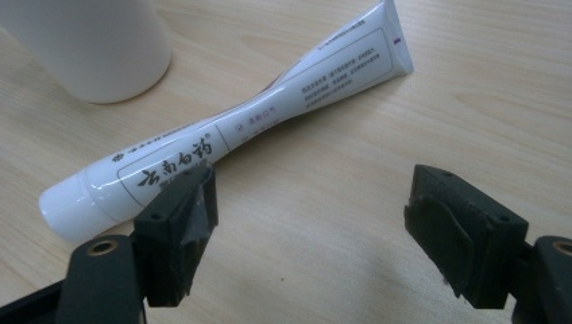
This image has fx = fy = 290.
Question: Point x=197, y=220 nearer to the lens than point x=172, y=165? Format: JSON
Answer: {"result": true}

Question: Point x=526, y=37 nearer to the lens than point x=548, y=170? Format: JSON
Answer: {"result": false}

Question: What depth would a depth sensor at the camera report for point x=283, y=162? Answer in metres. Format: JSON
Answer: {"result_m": 0.151}

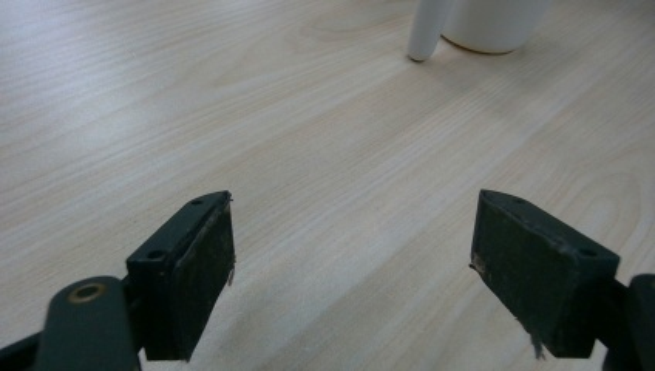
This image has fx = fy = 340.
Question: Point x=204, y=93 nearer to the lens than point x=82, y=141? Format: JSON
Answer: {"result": false}

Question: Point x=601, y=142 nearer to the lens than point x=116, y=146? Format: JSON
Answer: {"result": false}

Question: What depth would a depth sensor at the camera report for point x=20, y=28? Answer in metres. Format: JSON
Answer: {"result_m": 0.205}

